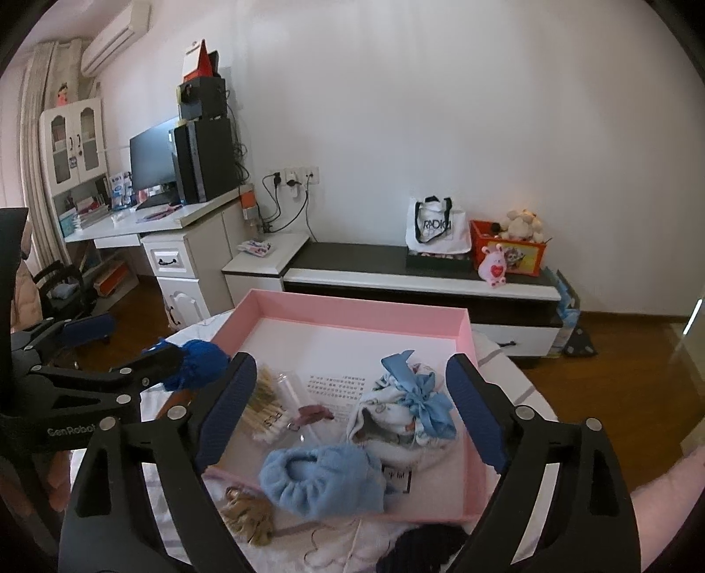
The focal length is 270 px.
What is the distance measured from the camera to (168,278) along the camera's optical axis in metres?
1.021

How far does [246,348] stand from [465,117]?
3.942ft

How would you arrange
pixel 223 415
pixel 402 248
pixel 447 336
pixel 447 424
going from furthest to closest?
pixel 402 248 > pixel 447 336 > pixel 447 424 > pixel 223 415

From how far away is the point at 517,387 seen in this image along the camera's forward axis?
0.814 ft

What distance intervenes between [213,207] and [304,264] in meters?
0.483

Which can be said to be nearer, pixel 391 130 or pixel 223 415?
pixel 223 415

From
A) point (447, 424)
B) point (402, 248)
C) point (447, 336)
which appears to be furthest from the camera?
point (402, 248)

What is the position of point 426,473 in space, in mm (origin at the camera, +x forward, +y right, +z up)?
(186, 65, -158)

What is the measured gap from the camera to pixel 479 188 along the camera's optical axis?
1.095 m

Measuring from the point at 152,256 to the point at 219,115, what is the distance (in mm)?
735

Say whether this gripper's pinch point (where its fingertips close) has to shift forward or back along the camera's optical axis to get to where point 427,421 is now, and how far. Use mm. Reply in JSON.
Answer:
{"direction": "forward", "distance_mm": 35}

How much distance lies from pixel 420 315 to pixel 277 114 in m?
1.220

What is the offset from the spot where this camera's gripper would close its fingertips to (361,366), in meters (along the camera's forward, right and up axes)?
(0.166, 0.011, -0.052)

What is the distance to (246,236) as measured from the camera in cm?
130.9

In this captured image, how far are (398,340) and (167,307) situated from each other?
127.2cm

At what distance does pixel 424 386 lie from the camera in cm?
19.4

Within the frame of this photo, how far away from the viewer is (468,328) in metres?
0.291

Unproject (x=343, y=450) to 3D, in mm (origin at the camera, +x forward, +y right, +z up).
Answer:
(153, -5, -106)

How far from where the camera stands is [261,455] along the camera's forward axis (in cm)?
20.1

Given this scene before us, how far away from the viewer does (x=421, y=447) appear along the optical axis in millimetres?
174

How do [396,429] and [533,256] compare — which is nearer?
[396,429]

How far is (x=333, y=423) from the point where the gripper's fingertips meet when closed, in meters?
0.121

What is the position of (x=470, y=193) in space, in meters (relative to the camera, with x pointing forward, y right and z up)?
(1.117, 0.552, 0.432)

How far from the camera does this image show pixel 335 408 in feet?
0.816

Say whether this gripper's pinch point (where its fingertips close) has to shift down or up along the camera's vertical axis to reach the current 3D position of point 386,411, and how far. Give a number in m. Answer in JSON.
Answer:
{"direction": "down", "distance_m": 0.053}

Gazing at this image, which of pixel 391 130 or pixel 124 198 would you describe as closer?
pixel 391 130
